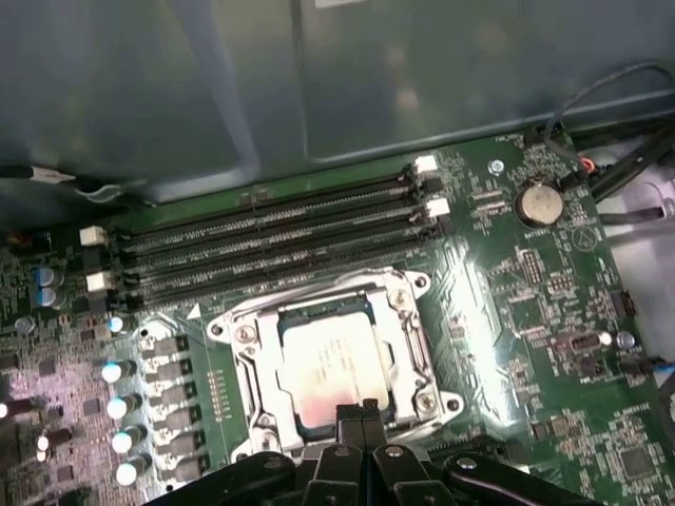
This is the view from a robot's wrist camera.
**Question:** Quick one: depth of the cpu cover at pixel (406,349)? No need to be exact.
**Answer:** approx. 18 cm

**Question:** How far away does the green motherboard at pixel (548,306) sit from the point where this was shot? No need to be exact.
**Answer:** approx. 20 cm

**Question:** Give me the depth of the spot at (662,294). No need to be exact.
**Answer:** approx. 21 cm

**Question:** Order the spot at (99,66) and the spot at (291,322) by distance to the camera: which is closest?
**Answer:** the spot at (99,66)

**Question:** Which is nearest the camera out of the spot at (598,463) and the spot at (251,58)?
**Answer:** the spot at (251,58)

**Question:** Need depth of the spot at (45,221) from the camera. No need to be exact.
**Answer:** approx. 19 cm

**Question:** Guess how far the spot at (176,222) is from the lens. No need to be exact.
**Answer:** approx. 19 cm

